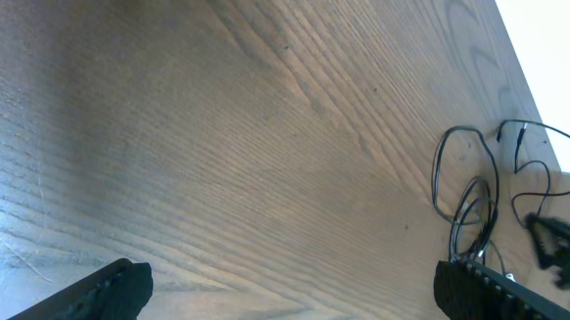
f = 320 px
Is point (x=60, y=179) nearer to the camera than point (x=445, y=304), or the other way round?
Point (x=445, y=304)
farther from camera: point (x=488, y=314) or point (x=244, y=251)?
Point (x=244, y=251)
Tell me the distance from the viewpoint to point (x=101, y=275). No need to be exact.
8 centimetres
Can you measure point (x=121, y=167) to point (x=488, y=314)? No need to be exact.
21 centimetres
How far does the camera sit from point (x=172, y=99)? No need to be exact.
23 centimetres
